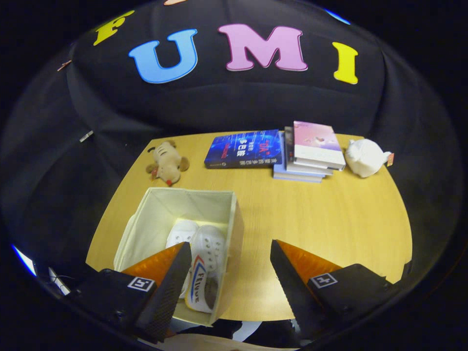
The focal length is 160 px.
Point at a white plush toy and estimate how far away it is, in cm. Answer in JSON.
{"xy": [366, 156], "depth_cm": 38.1}
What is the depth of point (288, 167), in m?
0.458
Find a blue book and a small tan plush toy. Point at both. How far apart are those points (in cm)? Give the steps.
Blue book: at (242, 148), depth ≈ 53.7 cm
Small tan plush toy: at (167, 165), depth ≈ 54.6 cm
Difference in the image plane ≈ 27.5 cm
Depth difference = 54.6 - 53.7 = 0.9 cm
Straight-line distance = √(difference in the image plane² + depth difference²) = √(27.5² + 0.9²) = 27.5 cm
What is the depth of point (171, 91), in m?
0.616
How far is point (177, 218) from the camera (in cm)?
40.3
